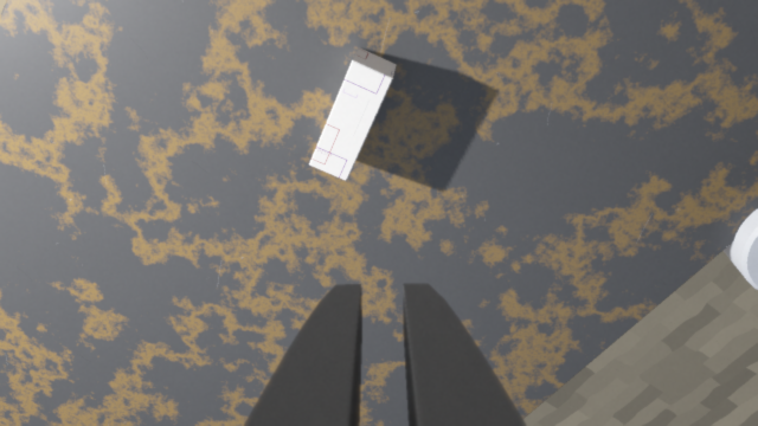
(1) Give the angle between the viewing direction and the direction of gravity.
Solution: 27 deg.
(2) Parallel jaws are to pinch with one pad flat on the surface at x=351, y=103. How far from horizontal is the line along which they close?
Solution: 90 deg.
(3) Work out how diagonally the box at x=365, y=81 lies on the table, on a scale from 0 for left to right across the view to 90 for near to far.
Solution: 66 deg.
